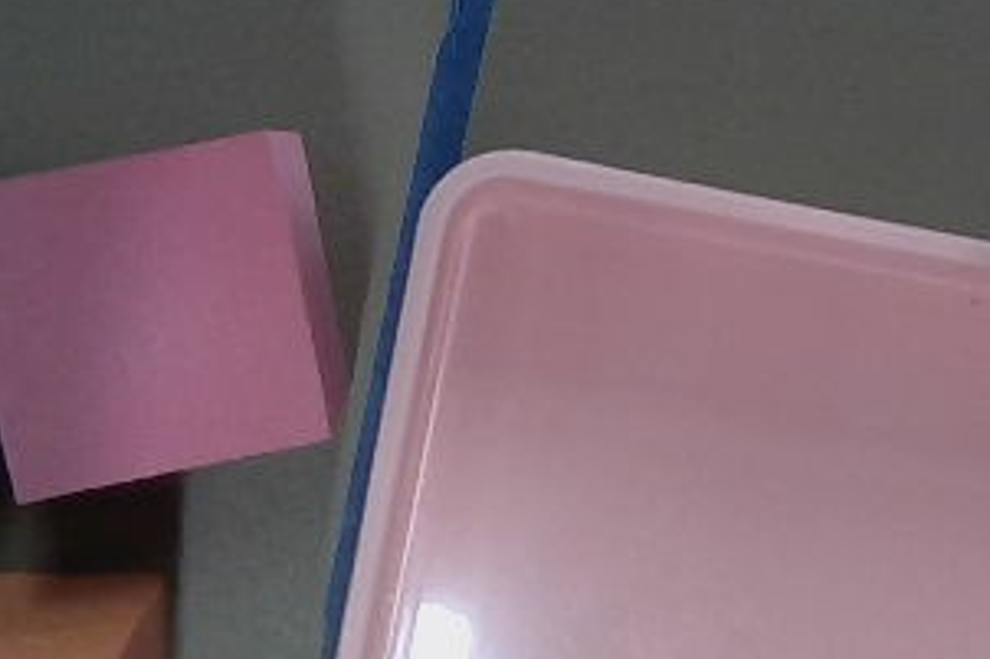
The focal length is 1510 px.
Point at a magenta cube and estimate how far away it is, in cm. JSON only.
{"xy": [152, 293], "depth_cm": 27.8}
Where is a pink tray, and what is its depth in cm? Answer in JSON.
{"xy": [909, 654], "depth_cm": 36.0}
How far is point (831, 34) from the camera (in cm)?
34.6
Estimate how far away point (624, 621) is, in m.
0.35
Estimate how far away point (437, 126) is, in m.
0.34
